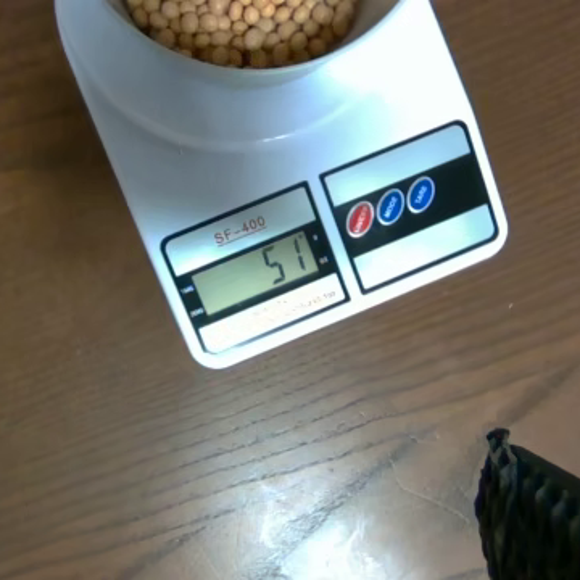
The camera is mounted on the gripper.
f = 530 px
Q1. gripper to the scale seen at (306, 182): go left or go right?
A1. Right

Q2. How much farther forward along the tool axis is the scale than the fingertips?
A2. 14.9 cm

